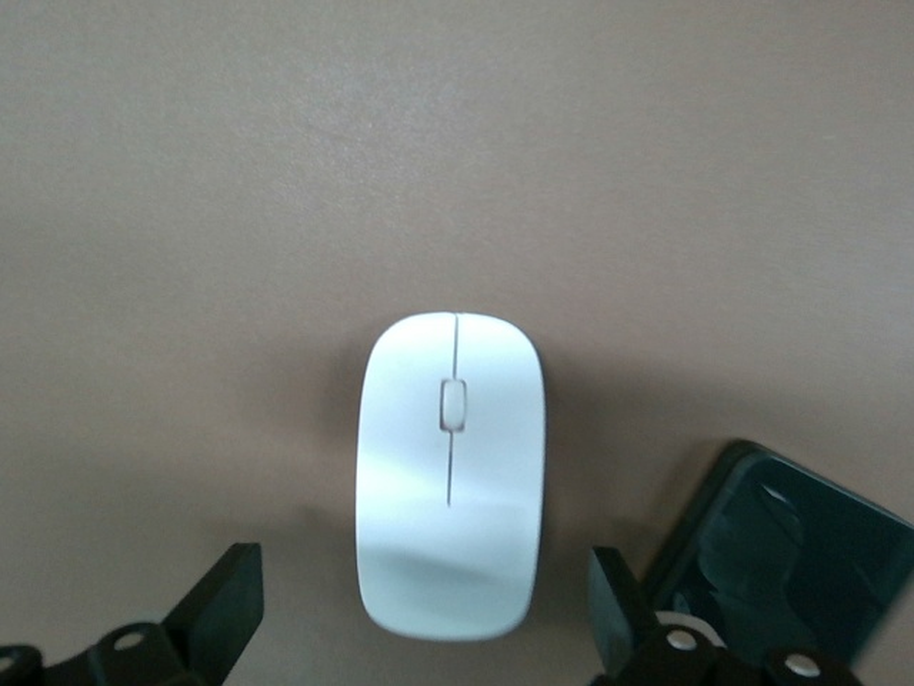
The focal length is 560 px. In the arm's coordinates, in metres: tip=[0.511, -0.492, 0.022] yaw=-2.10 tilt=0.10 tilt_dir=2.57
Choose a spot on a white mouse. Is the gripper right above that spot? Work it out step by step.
White mouse: at (453, 473)
Where the gripper would land: (429, 534)
Gap right in the picture ≈ 0.008 m
Gap up in the picture ≈ 0.021 m
Picture right, in the arm's axes = (cos(yaw), sin(yaw)) = (cos(-2.10), sin(-2.10)) = (-0.505, -0.863)
Picture up, in the arm's axes = (-sin(yaw), cos(yaw)) = (0.863, -0.505)
Move = gap right * picture right + gap up * picture up = 0.008 * (-0.505, -0.863) + 0.021 * (0.863, -0.505) = (0.014, -0.018) m
Goal = tip + move = (0.511, -0.492) + (0.014, -0.018) = (0.525, -0.510) m
Length of the move = sqrt(0.014^2 + (-0.018)^2) = 0.023 m
Lined up (within 0.02 m)? 0.023 >= 0.02, so no
